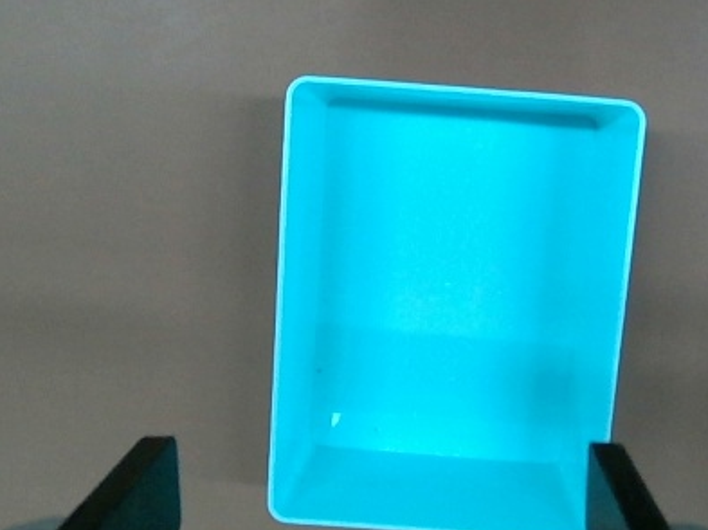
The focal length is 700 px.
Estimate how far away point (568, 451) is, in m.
0.584
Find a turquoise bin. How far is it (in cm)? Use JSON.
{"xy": [456, 228], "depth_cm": 57.9}
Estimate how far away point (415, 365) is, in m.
0.594
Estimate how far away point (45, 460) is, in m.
0.614
